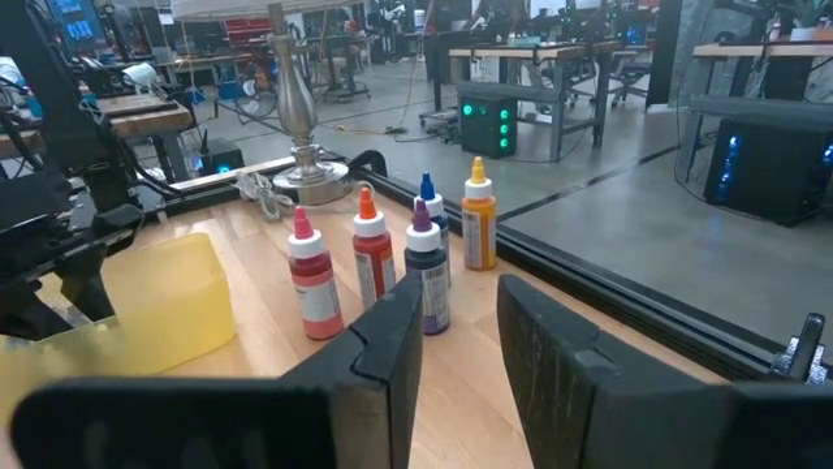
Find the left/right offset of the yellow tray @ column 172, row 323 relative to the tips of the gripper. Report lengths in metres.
Left: 0.208 m
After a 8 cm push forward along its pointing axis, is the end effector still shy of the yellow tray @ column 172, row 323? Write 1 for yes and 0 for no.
1
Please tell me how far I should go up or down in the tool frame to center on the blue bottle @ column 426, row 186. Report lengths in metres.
Down: 0.042 m
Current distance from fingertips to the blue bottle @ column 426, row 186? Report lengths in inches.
11.6 in
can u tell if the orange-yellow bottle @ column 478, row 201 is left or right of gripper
Right
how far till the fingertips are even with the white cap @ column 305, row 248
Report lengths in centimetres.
21.3 cm
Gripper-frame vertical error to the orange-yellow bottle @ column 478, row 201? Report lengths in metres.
Down: 0.063 m
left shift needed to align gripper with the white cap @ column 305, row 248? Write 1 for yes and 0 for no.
1
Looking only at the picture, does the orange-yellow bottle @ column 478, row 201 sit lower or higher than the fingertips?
Higher
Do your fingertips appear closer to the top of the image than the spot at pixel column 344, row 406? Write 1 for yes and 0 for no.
1
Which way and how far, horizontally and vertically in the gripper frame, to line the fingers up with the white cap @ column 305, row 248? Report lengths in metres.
Left: 0.097 m / down: 0.072 m
